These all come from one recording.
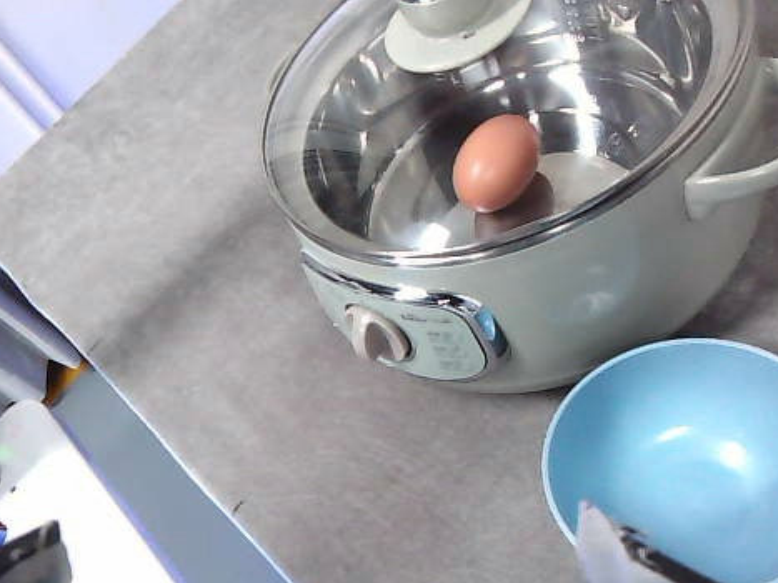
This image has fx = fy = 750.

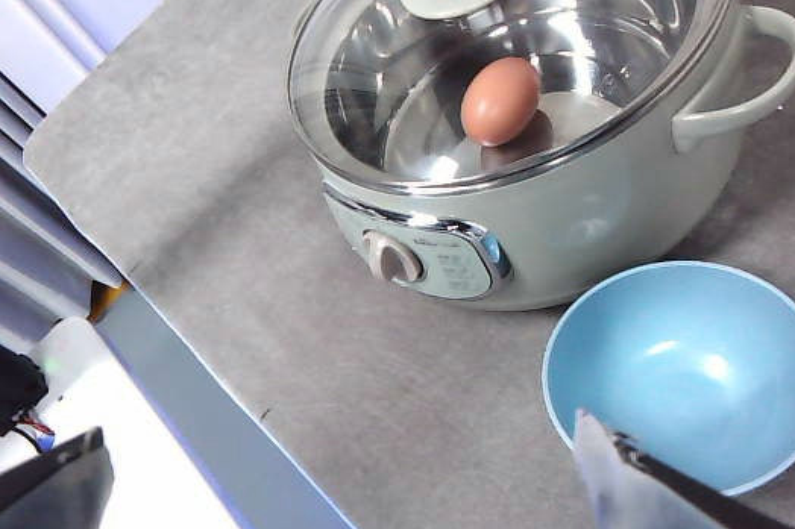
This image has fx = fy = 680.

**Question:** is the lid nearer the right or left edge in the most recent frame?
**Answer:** right

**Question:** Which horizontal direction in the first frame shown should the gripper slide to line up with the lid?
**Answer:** right

